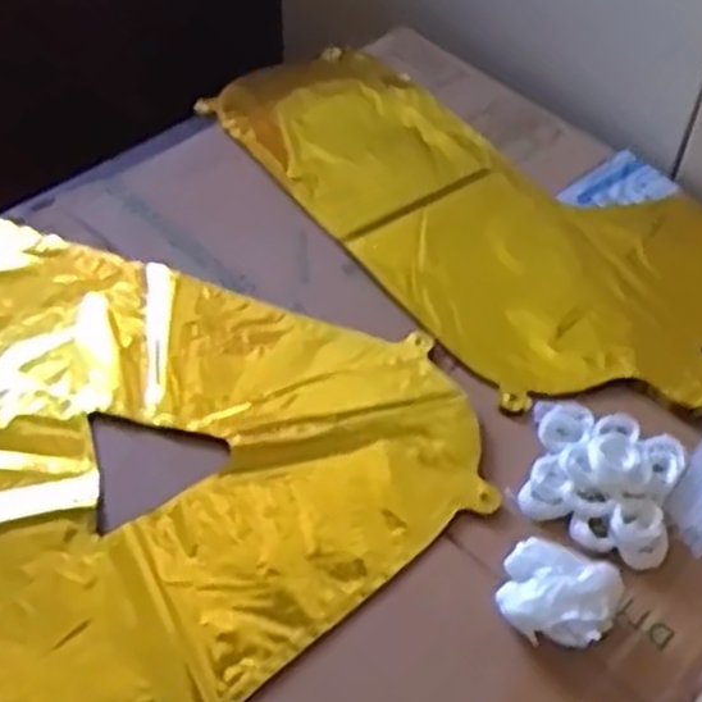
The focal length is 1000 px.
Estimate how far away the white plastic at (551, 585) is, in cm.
46.3
